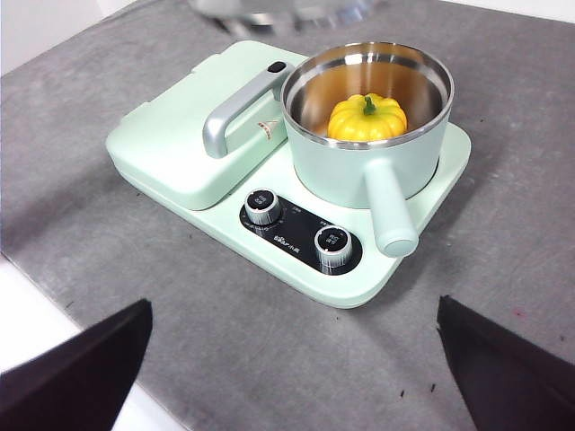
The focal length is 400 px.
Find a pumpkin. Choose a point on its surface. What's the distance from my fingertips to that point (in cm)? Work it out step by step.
Where the fingertips would meet: pixel (297, 311), depth ≈ 12.3 cm
Pumpkin: pixel (367, 118), depth ≈ 39.9 cm
Forward = object depth - fingertip depth = 39.9 - 12.3 = 27.6 cm
Right of the fingertips ≈ 7.1 cm
Down from the fingertips ≈ -12.5 cm
Total distance = √(forward² + right² + down²) = √(27.6² + 7.1² + (-12.5)²) = 31.1 cm
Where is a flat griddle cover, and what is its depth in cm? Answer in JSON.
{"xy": [189, 134], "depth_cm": 44.6}
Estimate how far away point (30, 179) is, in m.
0.572
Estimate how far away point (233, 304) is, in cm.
41.0
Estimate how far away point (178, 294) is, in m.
0.426
